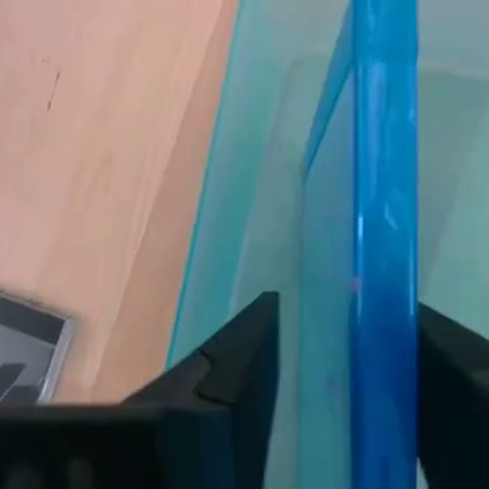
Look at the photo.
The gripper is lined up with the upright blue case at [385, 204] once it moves 0.3 inches right and 1.4 inches up.
